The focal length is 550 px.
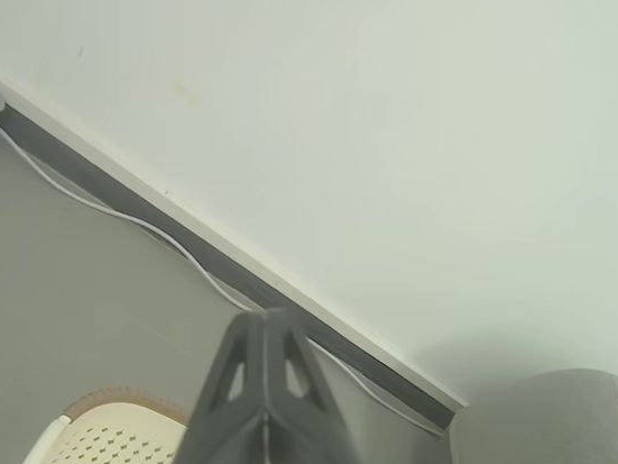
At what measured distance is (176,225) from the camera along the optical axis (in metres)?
0.822

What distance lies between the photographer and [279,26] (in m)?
0.658

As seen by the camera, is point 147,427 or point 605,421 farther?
point 605,421

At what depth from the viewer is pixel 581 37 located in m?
0.630

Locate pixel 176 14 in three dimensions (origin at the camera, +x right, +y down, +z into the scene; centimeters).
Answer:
(-15.6, -25.6, 66.0)

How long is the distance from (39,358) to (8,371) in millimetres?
39

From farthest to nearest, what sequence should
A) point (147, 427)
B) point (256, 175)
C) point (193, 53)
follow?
point (256, 175) → point (193, 53) → point (147, 427)

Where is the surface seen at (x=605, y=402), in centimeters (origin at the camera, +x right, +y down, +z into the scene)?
(36.3, 20.9, 66.8)

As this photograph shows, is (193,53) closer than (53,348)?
No

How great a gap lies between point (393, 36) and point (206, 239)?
381 mm

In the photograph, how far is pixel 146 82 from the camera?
71.1 cm

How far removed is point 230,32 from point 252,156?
0.529 ft

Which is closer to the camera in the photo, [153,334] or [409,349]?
[153,334]

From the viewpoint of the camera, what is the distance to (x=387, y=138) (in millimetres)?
721

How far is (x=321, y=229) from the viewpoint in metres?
0.809

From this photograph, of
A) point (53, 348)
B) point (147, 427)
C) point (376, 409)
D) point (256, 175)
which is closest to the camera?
point (147, 427)

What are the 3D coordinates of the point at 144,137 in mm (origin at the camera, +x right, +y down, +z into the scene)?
(-227, -129, 756)

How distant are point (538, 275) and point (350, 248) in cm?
27.5

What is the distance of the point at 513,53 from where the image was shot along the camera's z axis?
647 millimetres

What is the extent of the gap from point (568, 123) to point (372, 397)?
0.522m

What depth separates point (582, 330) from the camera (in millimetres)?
854

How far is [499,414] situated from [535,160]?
0.344 m

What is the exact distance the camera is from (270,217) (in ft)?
2.649
